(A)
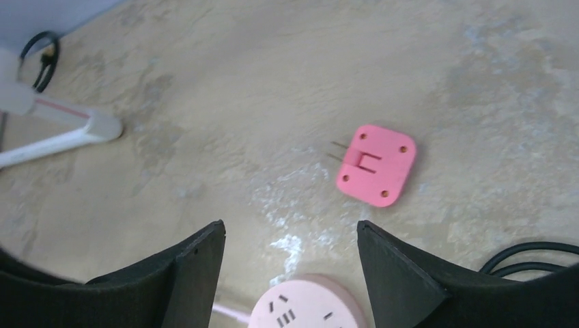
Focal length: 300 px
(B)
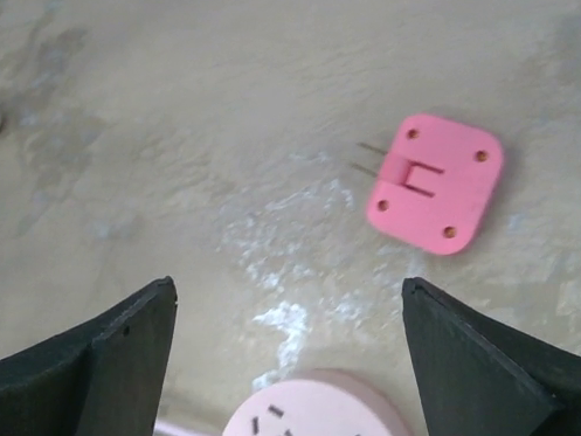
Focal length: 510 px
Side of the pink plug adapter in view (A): right.
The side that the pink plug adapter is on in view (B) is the right.
